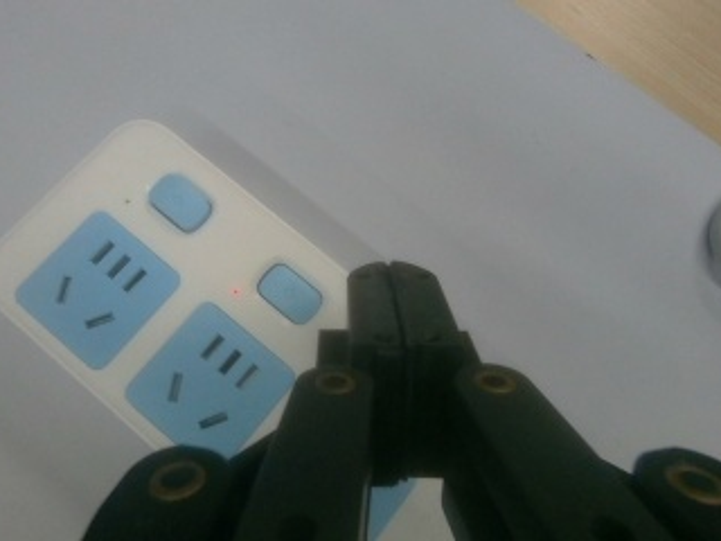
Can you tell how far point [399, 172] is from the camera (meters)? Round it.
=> Somewhere near 0.18 meters.
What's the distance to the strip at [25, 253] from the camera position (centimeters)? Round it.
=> Maybe 14 centimeters.
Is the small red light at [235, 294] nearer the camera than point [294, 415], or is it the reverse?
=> Point [294, 415], by the look of it.
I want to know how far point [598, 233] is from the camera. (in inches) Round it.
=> Looks like 7 inches.
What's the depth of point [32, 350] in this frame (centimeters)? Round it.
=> The camera is 16 centimeters from point [32, 350].
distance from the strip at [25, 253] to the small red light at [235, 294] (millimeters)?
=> Best guess: 61 millimeters.
